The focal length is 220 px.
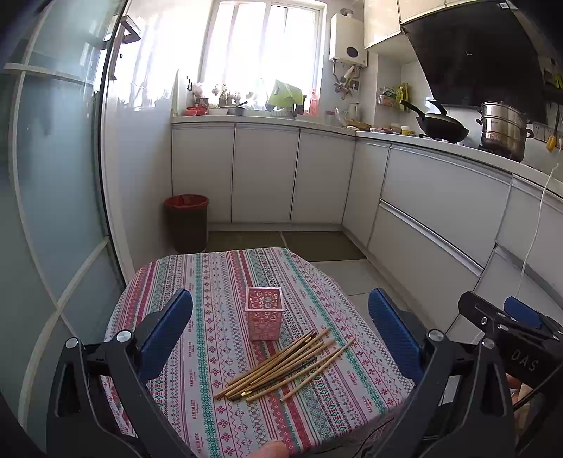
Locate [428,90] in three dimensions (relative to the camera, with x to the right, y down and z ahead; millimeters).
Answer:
(1130, -1075, 1111)

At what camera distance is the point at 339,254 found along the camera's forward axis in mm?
1367

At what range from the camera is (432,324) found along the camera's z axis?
2.309 ft

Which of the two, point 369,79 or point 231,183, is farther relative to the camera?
point 369,79

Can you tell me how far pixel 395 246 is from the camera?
1.011 meters

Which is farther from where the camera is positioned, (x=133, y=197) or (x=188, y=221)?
(x=188, y=221)

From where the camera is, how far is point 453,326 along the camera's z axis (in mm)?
583

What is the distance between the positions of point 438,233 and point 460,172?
0.882 ft

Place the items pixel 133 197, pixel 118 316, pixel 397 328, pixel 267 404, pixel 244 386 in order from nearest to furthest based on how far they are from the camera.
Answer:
pixel 397 328 → pixel 267 404 → pixel 244 386 → pixel 118 316 → pixel 133 197

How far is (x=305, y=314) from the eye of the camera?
0.530 meters

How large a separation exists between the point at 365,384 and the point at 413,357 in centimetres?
39.9

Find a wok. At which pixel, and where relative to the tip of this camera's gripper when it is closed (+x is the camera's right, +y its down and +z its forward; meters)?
(442,127), offset (0.845, -0.577, 0.680)

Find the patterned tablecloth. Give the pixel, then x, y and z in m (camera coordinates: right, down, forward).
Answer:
(211,282), at (-0.207, 0.153, 0.607)

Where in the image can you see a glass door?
[53, 176]

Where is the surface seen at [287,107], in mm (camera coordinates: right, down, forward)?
(46, -997, 1570)

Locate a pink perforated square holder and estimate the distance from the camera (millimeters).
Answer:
[264,319], 412 millimeters

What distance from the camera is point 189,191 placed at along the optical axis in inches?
51.46

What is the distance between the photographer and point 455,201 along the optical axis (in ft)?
2.064

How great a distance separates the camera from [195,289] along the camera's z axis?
1.867 feet

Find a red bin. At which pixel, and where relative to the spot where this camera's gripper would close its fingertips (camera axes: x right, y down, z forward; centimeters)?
(187,222), offset (-51.5, -7.8, 97.2)

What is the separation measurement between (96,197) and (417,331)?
581mm

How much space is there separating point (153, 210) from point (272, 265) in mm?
707
